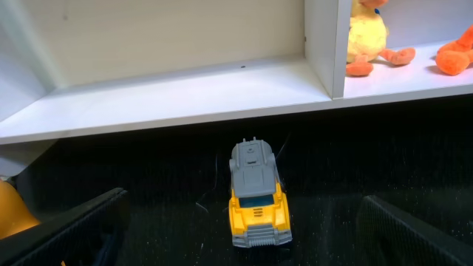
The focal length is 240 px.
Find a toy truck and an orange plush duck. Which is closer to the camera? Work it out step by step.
Toy truck: at (259, 210), depth ≈ 21.7 cm
Orange plush duck: at (454, 59), depth ≈ 27.4 cm
Comparison: 21.7 < 27.4
Answer: toy truck
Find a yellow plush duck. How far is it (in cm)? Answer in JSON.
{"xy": [368, 29], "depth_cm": 31.6}
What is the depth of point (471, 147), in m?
0.301
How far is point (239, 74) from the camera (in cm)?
40.4
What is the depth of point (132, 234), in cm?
27.7
